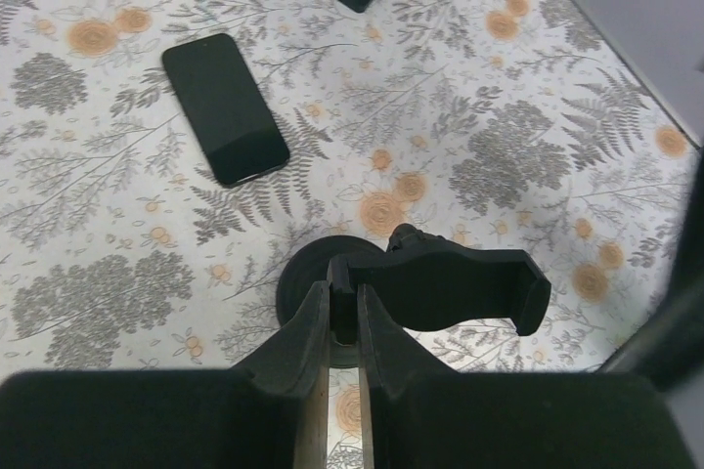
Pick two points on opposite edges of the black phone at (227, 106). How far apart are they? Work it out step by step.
True span ≈ 6.9 cm
Edge pixels: (190, 124), (259, 92)
Span in the image = √((259 - 190)² + (124 - 92)²) = 76 px
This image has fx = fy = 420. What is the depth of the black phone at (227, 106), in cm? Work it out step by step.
Distance from the camera = focal length × true span / span in the image = 420 × 6.9 / 76 = 38.1 cm
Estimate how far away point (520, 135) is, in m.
0.45
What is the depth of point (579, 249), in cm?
42.4
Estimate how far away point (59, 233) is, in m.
0.34
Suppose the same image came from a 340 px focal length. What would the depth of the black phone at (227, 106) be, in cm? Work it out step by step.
Distance from the camera = focal length × true span / span in the image = 340 × 6.9 / 76 = 30.9 cm
